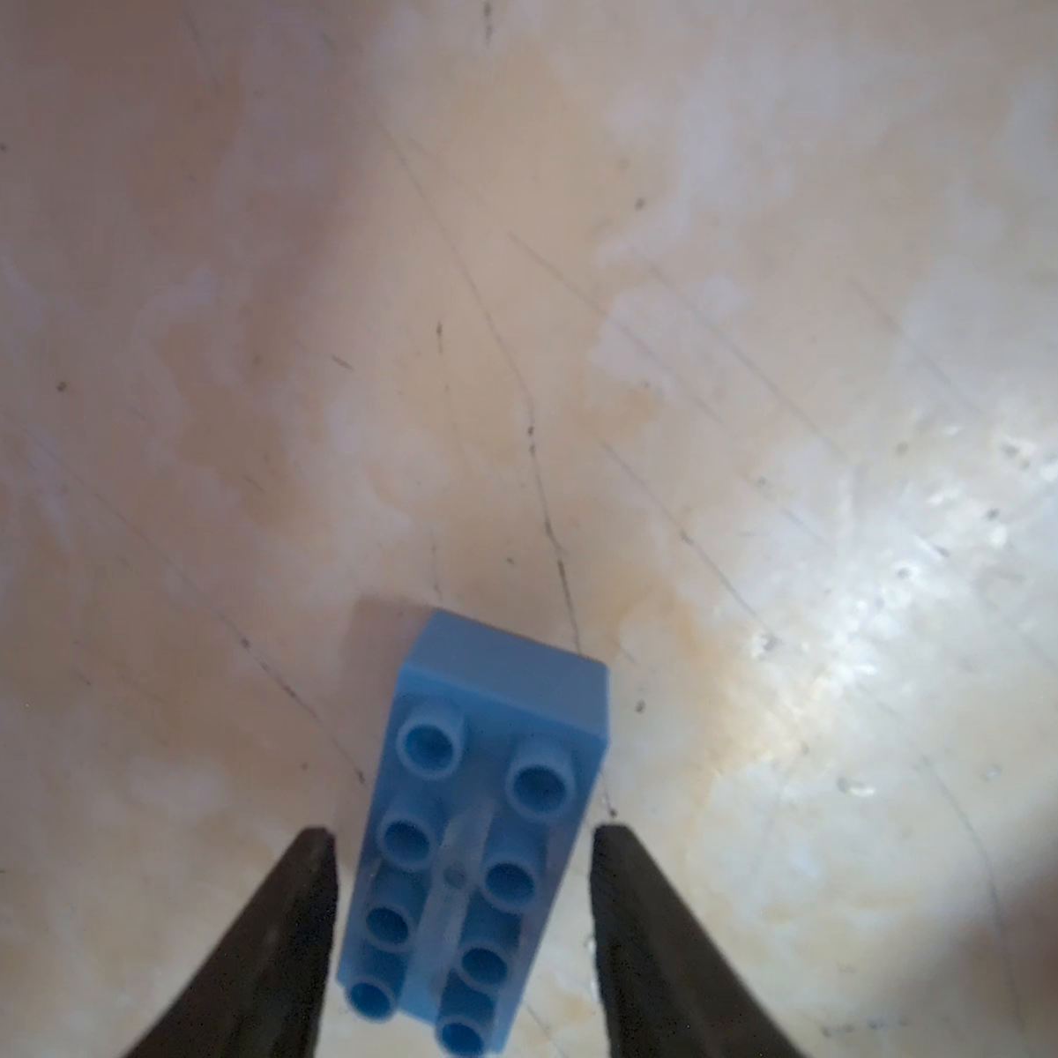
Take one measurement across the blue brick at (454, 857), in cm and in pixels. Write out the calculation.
Physical size ≈ 6.2 cm
Opposite edges: (403, 1012), (526, 639)
Size in the image = sqrt((526 - 403)^2 + (1012 - 639)^2) = 393 px
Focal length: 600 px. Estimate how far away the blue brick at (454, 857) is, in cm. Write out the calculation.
Distance = focal length * physical size / size in the image = 600 * 6.2 / 393 = 9.5 cm
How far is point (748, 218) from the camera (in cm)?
7.9
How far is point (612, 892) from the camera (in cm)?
8.2
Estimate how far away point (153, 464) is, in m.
0.11
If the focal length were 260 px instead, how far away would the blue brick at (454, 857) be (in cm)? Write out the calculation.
Distance = focal length * physical size / size in the image = 260 * 6.2 / 393 = 4.1 cm
